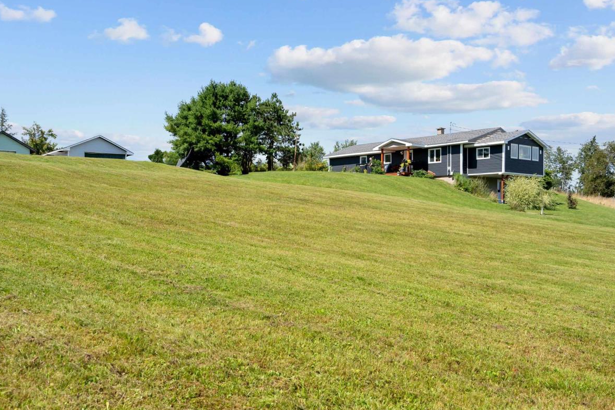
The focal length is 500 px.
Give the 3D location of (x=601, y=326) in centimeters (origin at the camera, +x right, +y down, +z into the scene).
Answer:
(452, 188, 785)

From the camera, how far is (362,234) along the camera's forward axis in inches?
579

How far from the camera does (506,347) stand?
250 inches

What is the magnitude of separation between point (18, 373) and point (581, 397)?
17.5 feet

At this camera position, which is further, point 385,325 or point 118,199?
point 118,199

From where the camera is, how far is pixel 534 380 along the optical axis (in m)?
5.42

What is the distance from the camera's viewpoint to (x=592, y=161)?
7662 centimetres

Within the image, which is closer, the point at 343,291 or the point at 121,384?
the point at 121,384

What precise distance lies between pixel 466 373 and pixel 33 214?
963cm

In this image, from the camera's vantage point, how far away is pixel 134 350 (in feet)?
15.6

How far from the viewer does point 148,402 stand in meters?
3.90

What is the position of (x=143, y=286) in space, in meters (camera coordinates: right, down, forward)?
(-2.29, 1.14, 6.88)

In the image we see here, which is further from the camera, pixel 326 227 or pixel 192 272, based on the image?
pixel 326 227

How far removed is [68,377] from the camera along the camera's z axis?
13.3ft

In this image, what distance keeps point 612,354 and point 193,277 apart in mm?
5866

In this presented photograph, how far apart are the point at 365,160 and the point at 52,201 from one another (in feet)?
143

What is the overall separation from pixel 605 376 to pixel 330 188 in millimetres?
29572

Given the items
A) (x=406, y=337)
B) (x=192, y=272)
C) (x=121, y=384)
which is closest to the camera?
(x=121, y=384)

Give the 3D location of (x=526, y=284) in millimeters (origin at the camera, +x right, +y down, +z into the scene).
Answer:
(4486, 1645, 10441)

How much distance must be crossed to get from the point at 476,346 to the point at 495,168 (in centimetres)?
4192

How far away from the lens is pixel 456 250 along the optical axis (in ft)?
45.6

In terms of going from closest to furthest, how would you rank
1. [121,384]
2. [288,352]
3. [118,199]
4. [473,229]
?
[121,384] < [288,352] < [118,199] < [473,229]

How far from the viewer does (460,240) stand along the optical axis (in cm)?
1567
